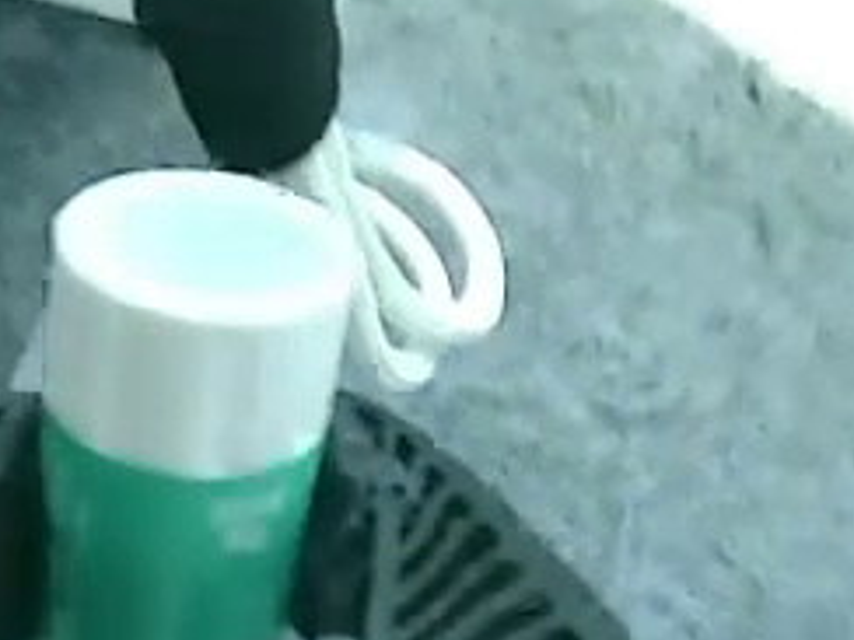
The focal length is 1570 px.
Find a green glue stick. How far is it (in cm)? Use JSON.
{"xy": [197, 295], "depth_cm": 10.6}
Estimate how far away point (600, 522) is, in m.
0.284
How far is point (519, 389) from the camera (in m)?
0.294
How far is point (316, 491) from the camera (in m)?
0.116
